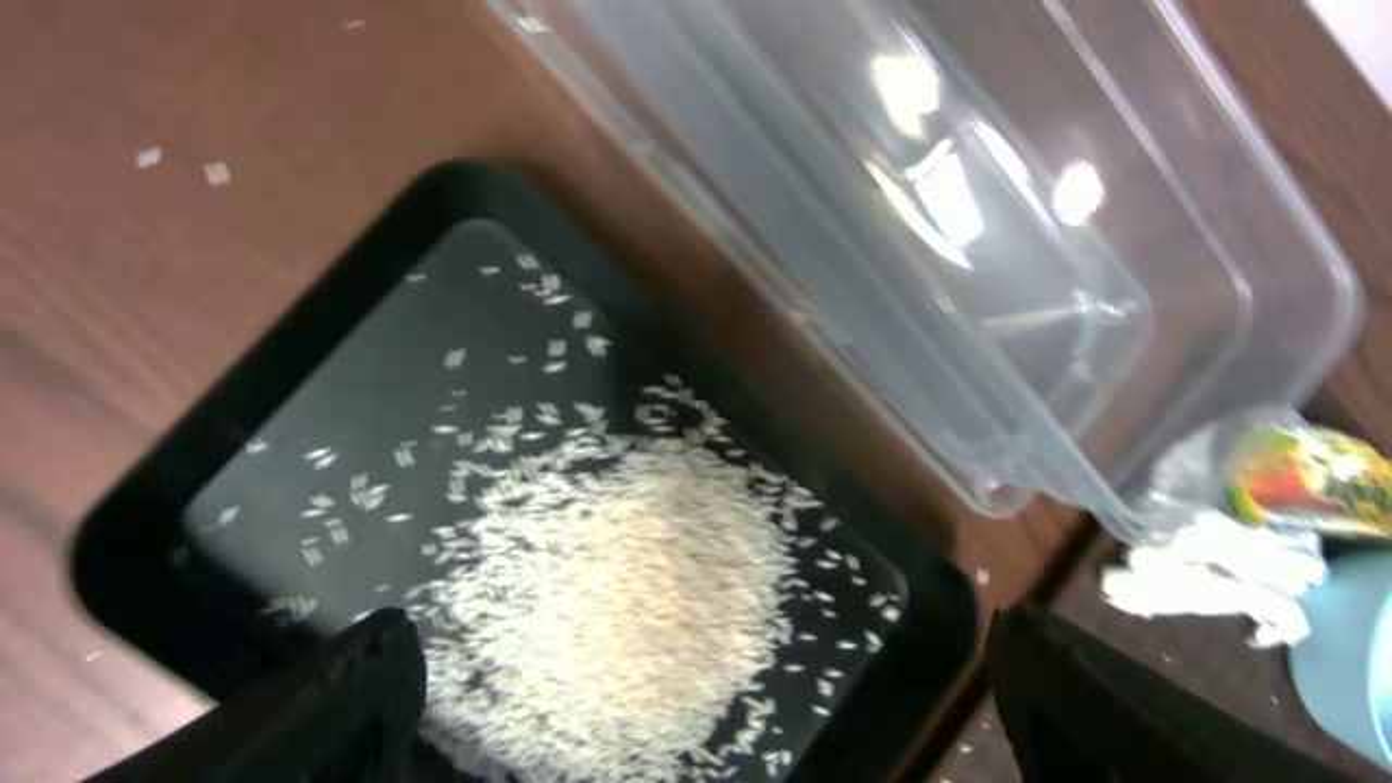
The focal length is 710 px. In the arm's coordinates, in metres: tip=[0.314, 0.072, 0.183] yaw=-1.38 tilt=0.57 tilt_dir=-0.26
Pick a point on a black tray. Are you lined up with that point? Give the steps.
Black tray: at (177, 575)
Where the gripper would land: (567, 503)
Offset right in the image ≈ -0.134 m
Offset up in the image ≈ -0.022 m
Image right, in the arm's axes = (cos(yaw), sin(yaw)) = (cos(-1.38), sin(-1.38)) = (0.190, -0.982)
Image up, in the arm's axes = (-sin(yaw), cos(yaw)) = (0.982, 0.190)
Move = offset right × image right + offset up × image up = -0.134 × (0.190, -0.982) + (-0.022) × (0.982, 0.190) = (-0.047, 0.127) m
Goal = tip + move = (0.314, 0.072) + (-0.047, 0.127) = (0.267, 0.199) m
Length of the move = √((-0.047)² + 0.127²) = 0.135 m
Lined up (within 0.02 m)? 0.135 ≥ 0.02, so no
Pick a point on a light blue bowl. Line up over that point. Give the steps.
Light blue bowl: at (1340, 660)
Where the gripper would land: (567, 503)
Offset right in the image ≈ 0.365 m
Offset up in the image ≈ -0.079 m
Image right, in the arm's axes = (cos(yaw), sin(yaw)) = (cos(-1.38), sin(-1.38)) = (0.190, -0.982)
Image up, in the arm's axes = (-sin(yaw), cos(yaw)) = (0.982, 0.190)
Move = offset right × image right + offset up × image up = 0.365 × (0.190, -0.982) + (-0.079) × (0.982, 0.190) = (-0.008, -0.373) m
Goal = tip + move = (0.314, 0.072) + (-0.008, -0.373) = (0.306, -0.301) m
Length of the move = √((-0.008)² + (-0.373)²) = 0.373 m
Lined up already (within 0.02 m)? 0.373 ≥ 0.02, so no
